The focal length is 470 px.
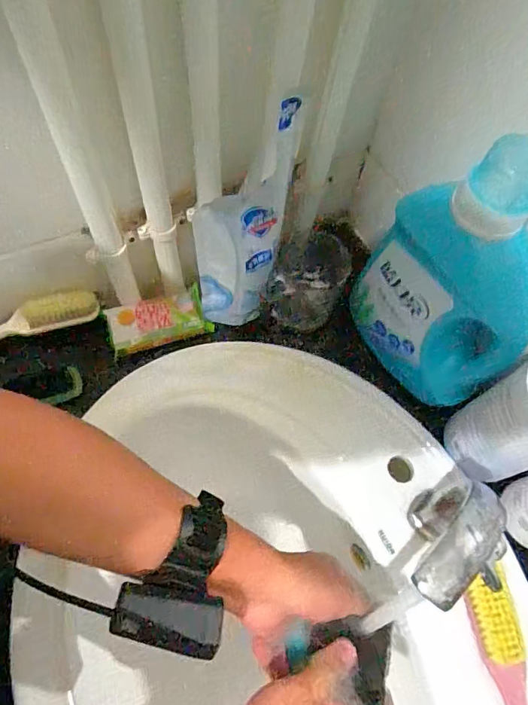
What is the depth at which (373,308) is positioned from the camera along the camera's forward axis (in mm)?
510

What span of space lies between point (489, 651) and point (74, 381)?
18.67 inches

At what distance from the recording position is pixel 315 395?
1.701ft

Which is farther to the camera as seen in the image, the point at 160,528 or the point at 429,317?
the point at 429,317

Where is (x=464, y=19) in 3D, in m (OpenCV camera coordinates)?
(0.193, -0.321, 0.449)

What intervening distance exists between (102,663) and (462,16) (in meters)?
0.694

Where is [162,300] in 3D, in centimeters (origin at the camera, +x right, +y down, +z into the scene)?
(-11.7, -6.0, 53.8)

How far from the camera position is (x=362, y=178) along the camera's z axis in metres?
0.580

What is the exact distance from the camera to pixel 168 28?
0.296 metres

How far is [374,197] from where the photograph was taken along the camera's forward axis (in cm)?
61.3

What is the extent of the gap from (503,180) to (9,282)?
18.22 inches

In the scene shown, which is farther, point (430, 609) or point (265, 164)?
point (430, 609)

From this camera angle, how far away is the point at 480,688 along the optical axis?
0.420 meters

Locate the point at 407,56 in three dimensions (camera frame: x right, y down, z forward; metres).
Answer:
(0.143, -0.296, 0.466)

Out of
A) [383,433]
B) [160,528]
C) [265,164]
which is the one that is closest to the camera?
[160,528]

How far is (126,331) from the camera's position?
519mm

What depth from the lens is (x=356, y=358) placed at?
0.528 metres

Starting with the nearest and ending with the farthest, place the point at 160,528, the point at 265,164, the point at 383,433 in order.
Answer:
1. the point at 160,528
2. the point at 265,164
3. the point at 383,433

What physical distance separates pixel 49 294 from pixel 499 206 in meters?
0.445

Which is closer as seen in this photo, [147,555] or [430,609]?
[147,555]

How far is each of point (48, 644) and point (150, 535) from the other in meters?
0.187

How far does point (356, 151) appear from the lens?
21.31 inches

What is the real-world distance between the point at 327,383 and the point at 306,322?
0.240 ft
